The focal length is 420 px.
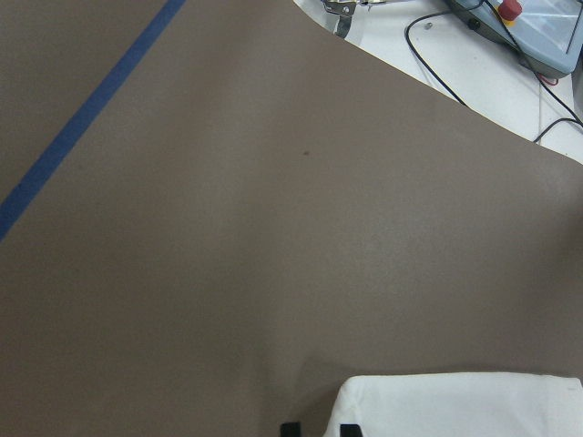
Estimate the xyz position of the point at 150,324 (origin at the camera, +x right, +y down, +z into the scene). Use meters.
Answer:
(-0.065, 0.048, 0.197)

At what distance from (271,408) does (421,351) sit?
92 millimetres

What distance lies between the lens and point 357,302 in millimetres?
237

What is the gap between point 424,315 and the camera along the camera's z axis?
24.8 centimetres

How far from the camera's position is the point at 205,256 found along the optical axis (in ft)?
0.719

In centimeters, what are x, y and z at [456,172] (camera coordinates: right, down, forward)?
(12.0, -3.5, 30.7)

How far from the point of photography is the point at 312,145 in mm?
274

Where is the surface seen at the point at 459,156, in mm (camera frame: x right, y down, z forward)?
(125, -48, 316)

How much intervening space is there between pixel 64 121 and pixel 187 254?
0.319 ft

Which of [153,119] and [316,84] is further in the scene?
[316,84]

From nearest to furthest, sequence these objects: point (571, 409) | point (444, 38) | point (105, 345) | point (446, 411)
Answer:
point (105, 345), point (446, 411), point (571, 409), point (444, 38)

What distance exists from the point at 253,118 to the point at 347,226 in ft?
0.293

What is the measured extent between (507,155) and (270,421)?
0.885ft

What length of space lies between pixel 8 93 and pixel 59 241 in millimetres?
89

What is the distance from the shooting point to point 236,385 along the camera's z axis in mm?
198

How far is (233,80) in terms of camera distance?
10.77 inches

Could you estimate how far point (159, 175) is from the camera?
0.752 feet

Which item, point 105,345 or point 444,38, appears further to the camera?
point 444,38

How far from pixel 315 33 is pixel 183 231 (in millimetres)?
191

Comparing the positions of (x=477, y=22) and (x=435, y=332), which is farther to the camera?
(x=477, y=22)

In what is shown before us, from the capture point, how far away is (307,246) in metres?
0.241

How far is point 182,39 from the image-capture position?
0.897 feet

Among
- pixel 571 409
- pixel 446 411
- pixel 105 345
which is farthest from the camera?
pixel 571 409
